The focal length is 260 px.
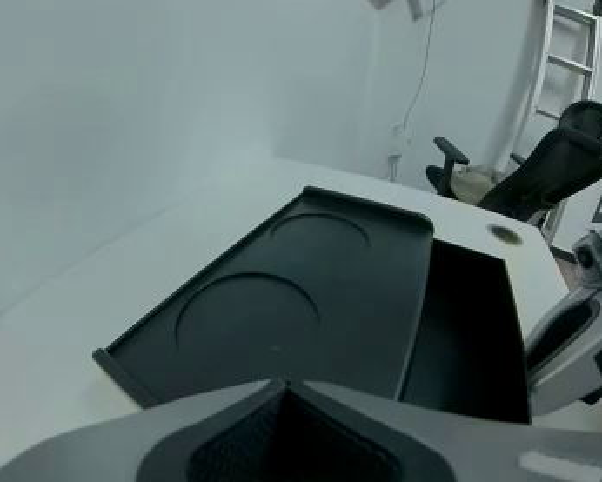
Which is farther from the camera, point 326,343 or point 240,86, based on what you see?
point 240,86

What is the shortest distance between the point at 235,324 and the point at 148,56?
13.98 inches

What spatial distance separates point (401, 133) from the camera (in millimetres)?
1761

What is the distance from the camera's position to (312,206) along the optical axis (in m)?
0.259

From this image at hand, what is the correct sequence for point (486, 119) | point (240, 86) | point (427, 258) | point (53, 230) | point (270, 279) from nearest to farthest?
point (270, 279) → point (427, 258) → point (53, 230) → point (240, 86) → point (486, 119)

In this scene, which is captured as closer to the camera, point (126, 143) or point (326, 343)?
point (326, 343)

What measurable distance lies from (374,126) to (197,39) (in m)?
1.303

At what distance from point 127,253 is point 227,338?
9.63 inches

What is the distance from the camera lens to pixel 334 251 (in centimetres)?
20.1

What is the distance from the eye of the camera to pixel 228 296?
0.504ft

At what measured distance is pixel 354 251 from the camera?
20.3 cm

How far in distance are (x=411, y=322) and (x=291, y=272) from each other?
0.083 m

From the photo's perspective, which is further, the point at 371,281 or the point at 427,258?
the point at 427,258

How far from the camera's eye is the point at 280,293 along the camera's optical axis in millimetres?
160

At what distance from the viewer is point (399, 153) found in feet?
6.055

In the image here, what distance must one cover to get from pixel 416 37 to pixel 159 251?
1.961m

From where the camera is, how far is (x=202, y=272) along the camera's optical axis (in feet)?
0.528

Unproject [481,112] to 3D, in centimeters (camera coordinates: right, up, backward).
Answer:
(124.6, 89.7, -155.5)

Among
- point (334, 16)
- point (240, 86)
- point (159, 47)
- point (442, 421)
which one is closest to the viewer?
point (442, 421)

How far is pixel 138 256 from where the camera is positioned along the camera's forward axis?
0.285 m

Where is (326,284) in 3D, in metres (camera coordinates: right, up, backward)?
(0.017, -0.028, -0.170)

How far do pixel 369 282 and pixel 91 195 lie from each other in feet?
1.080

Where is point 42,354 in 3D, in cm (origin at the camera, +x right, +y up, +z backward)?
(-23.1, -9.9, -16.0)
